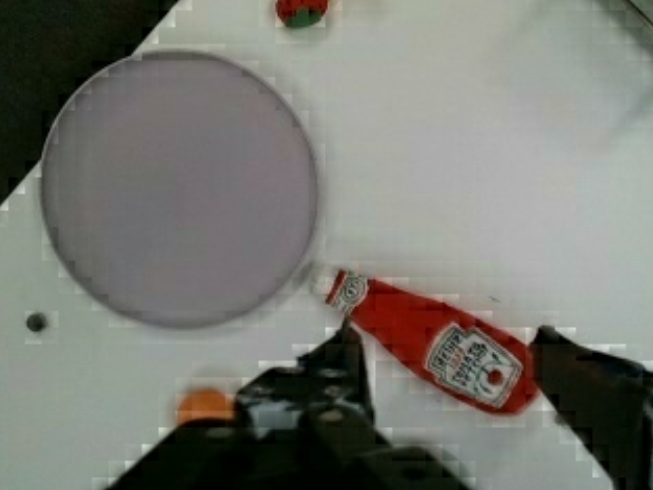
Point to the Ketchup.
(434, 345)

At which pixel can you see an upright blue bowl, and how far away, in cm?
I can't tell, because I don't see any upright blue bowl.

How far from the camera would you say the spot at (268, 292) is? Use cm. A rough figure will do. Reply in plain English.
The spot at (268, 292) has a depth from the camera of 56cm.

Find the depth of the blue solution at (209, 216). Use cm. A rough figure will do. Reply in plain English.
I can't find the blue solution in this picture.

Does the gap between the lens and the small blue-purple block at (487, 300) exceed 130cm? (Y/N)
I don't see any small blue-purple block in this image.

